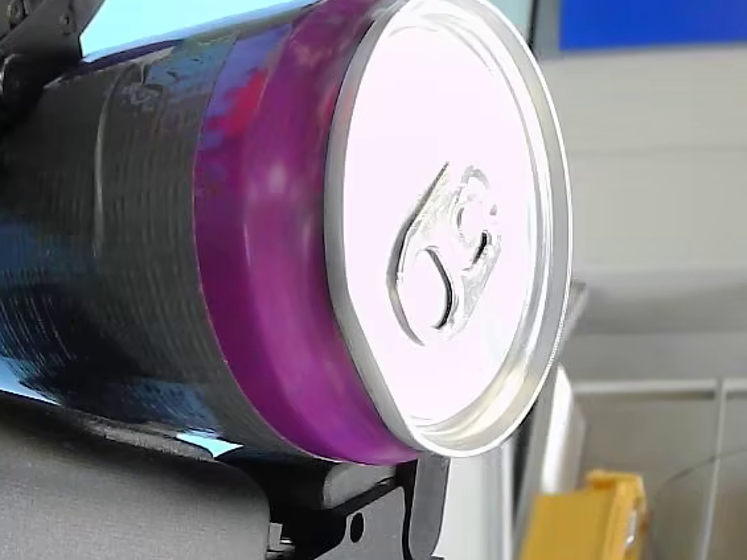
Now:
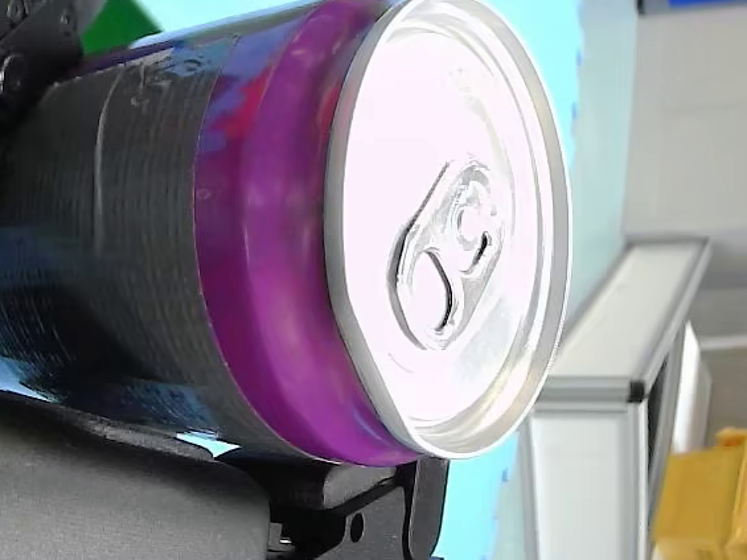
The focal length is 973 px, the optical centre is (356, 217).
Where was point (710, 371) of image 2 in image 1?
[584, 415]
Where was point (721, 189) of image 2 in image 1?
[600, 236]
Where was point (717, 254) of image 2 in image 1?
[595, 299]
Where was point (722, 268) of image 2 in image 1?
[600, 313]
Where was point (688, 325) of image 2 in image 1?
[560, 369]
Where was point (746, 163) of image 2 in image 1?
[628, 211]
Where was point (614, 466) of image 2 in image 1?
[477, 506]
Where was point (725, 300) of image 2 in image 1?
[601, 345]
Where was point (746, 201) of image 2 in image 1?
[626, 249]
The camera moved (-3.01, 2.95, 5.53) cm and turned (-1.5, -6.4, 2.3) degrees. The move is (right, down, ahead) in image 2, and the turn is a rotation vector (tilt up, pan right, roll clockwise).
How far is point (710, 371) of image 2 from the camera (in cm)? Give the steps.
Match in image 1: (584, 415)
Lens distortion: too large to triangulate
Estimated depth ≈ 211.5 cm
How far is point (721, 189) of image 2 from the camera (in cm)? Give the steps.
Match in image 1: (600, 236)
Lens distortion: too large to triangulate
Estimated depth ≈ 214.8 cm
